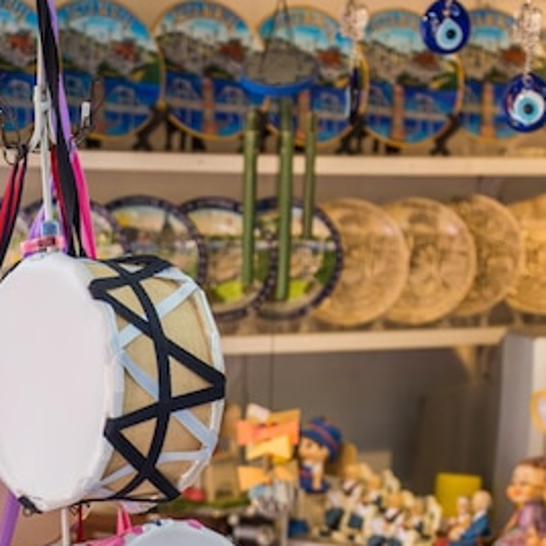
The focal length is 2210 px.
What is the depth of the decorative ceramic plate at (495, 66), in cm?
332.8
